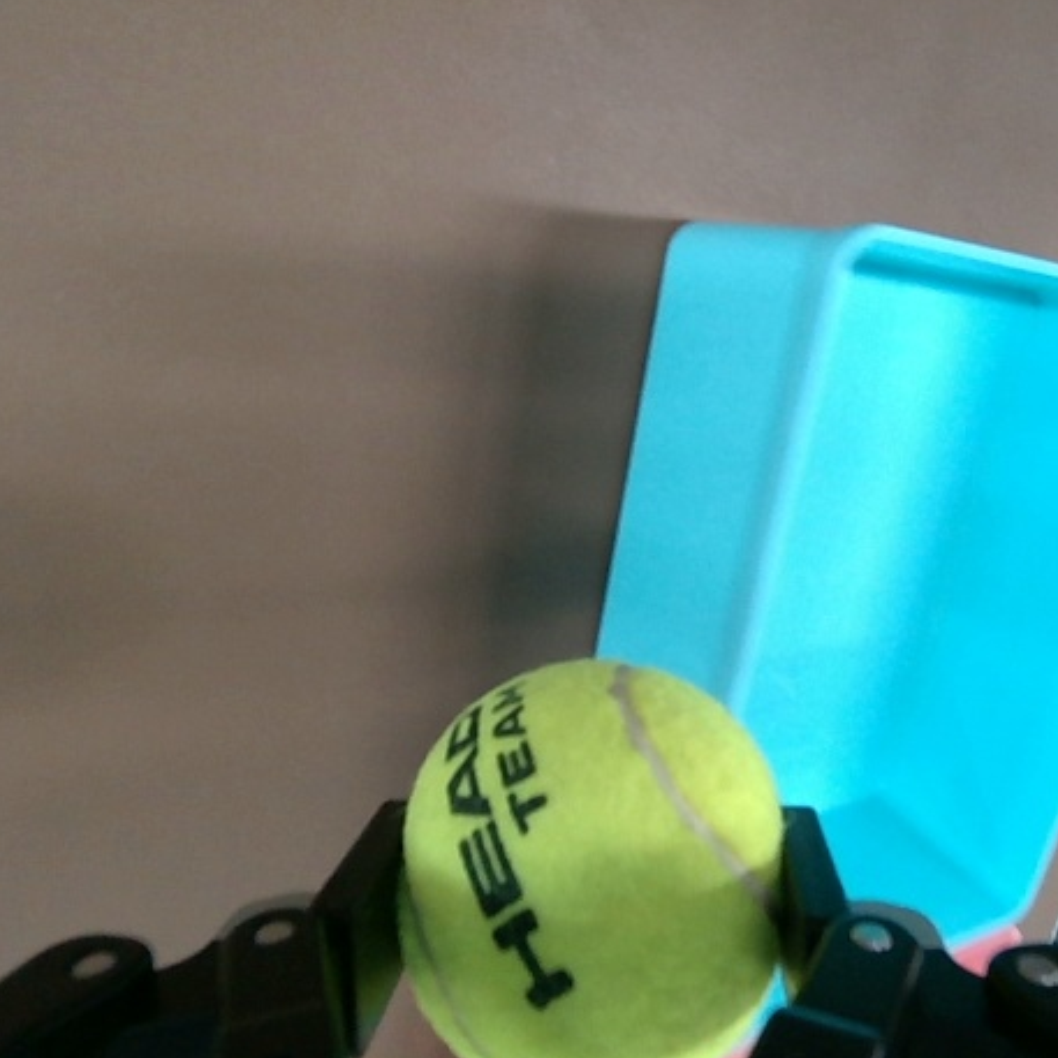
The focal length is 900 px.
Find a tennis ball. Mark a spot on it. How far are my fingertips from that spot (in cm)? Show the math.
Where the fingertips would meet: at (604, 848), depth ≈ 16.4 cm
Tennis ball: at (591, 869), depth ≈ 12.1 cm
Ahead = object depth - fingertip depth = 12.1 - 16.4 = -4.3 cm
Right of the fingertips ≈ 0.1 cm
Down from the fingertips ≈ -1.3 cm
Straight-line distance = √(ahead² + right² + down²) = √((-4.3)² + 0.1² + (-1.3)²) = 4.5 cm
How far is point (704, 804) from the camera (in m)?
0.13
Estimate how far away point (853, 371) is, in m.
0.39
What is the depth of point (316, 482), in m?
0.28
